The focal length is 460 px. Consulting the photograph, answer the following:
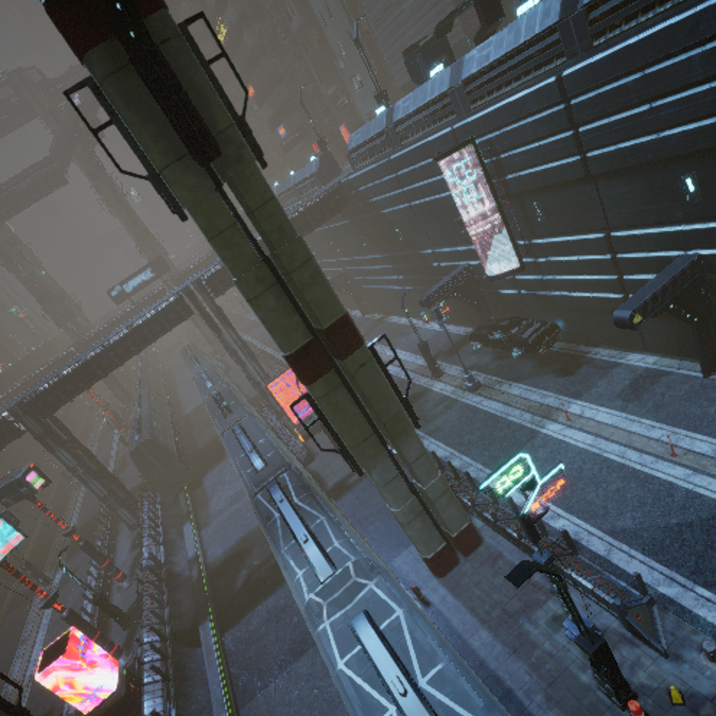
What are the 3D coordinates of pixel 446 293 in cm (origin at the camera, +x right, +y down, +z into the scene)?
(495, -354, 2730)

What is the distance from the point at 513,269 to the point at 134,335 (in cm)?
2341

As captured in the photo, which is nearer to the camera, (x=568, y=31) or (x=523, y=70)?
(x=568, y=31)

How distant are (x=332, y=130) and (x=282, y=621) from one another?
48.6m

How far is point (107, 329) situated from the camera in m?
55.3

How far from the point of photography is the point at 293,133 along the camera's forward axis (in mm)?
58637

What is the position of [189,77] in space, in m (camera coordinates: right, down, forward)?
(-3.84, -6.29, 10.70)

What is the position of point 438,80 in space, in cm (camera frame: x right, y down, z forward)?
(354, -1261, 2265)

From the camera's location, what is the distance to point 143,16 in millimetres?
10141

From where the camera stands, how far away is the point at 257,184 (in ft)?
38.5

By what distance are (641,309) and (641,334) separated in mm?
5922

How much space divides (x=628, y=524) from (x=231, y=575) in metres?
19.2

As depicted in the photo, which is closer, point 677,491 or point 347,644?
point 347,644

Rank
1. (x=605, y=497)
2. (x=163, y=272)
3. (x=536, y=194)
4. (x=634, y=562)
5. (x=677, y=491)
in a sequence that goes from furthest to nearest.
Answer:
1. (x=163, y=272)
2. (x=536, y=194)
3. (x=605, y=497)
4. (x=677, y=491)
5. (x=634, y=562)

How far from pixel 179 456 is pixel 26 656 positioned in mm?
15377

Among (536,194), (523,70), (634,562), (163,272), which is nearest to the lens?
(634,562)

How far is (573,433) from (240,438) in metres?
15.1

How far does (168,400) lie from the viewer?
51.5m

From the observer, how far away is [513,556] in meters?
15.9

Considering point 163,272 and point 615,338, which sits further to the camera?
point 163,272

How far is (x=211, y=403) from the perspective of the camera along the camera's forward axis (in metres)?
32.9

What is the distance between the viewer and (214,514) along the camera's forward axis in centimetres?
3044

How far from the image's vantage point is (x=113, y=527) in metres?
33.3
